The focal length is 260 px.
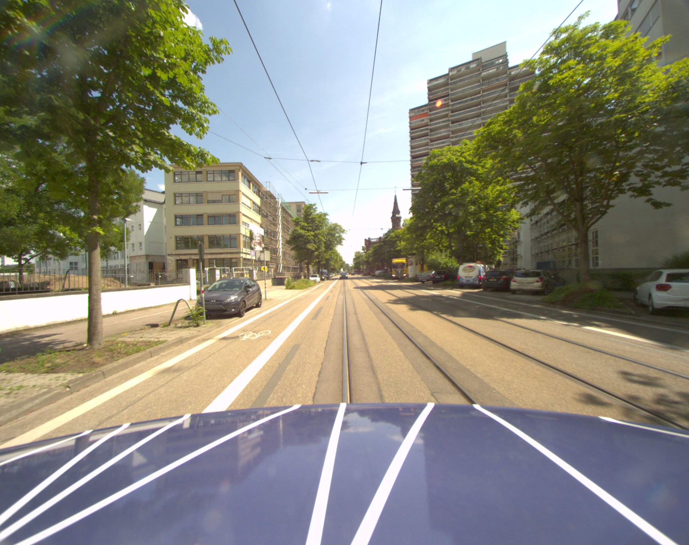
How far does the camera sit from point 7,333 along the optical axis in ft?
22.2

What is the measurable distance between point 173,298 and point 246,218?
37933 mm

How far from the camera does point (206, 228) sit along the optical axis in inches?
1791

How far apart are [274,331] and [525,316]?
858 cm

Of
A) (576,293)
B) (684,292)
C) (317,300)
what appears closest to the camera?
(684,292)

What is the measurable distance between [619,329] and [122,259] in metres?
85.4

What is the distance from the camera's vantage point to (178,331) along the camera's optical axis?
7992 mm

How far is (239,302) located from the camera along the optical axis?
9535 mm

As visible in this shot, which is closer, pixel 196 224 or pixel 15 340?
pixel 15 340

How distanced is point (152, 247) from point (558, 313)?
214ft

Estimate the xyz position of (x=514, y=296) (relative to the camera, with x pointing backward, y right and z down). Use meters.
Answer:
(-15.38, 10.02, 1.40)

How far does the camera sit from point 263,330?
7.85 meters

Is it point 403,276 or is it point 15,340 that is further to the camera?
point 403,276

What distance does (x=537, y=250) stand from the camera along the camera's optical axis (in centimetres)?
3497

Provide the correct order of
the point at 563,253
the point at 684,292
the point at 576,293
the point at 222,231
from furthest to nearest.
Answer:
the point at 222,231 > the point at 563,253 > the point at 576,293 > the point at 684,292

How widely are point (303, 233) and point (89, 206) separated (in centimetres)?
2848

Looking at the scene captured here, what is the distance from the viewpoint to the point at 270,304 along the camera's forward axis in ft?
46.6

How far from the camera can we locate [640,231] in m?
17.5

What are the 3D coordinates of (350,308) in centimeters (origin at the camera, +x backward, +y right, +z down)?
(-1163, 25, 161)

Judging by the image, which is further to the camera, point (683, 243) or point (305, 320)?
point (683, 243)

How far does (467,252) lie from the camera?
29.5 meters

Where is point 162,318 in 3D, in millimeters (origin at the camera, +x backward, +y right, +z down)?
(-9916, -7008, 1777)

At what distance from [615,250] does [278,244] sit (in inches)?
2475
